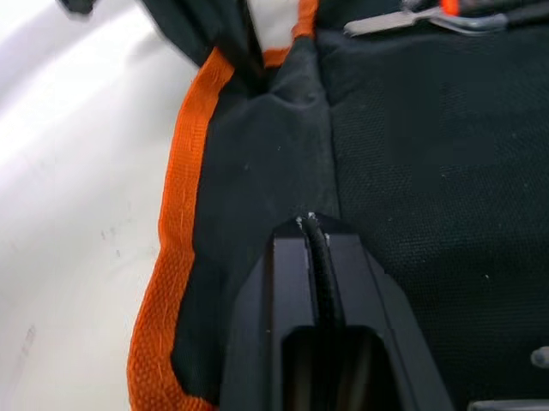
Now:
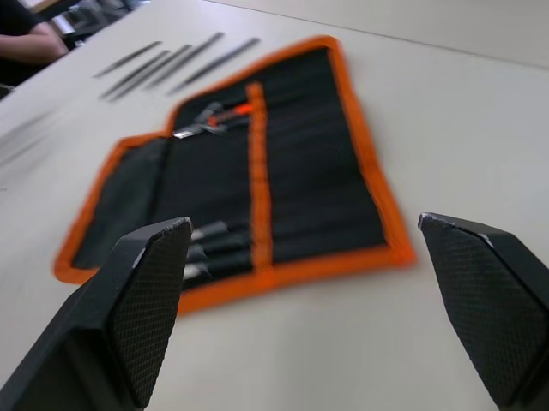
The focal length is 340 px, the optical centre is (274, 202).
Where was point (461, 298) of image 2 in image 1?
on the gripper
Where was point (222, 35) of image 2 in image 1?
out of view
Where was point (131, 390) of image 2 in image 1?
on the gripper
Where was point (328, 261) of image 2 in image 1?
out of view
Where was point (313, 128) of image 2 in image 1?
out of view
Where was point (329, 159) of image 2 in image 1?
out of view
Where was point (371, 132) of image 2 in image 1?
out of view
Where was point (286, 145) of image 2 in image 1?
out of view
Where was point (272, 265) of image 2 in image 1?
out of view
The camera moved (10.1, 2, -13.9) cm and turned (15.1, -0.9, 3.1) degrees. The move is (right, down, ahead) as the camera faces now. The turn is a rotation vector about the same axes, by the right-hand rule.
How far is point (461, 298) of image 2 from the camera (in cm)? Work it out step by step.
Same point in image 1: it moves with the camera, so can't triangulate
Depth ≈ 8.1 cm
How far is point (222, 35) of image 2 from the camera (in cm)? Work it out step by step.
Same point in image 1: out of view, so can't triangulate
Depth ≈ 43.4 cm
